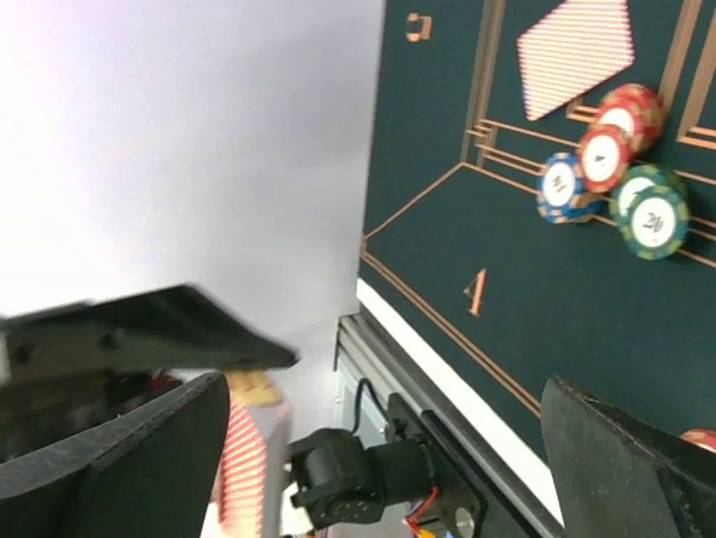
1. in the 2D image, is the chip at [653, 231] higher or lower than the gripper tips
The chip at [653, 231] is higher in the 2D image.
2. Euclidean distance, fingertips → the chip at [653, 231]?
The gap between the jaw tips and the chip at [653, 231] is about 8.6in.
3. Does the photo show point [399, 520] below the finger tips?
Yes.
